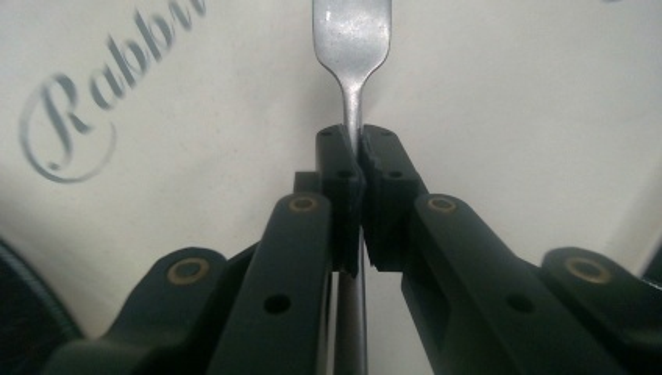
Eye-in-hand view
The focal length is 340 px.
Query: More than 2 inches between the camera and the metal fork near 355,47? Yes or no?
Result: Yes.
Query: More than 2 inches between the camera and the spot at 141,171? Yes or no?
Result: Yes.
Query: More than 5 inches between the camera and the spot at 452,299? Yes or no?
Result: No.
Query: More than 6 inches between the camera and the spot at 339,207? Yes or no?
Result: No.
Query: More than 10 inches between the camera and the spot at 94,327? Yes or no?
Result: No.
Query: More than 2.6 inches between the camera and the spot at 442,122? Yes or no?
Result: Yes.
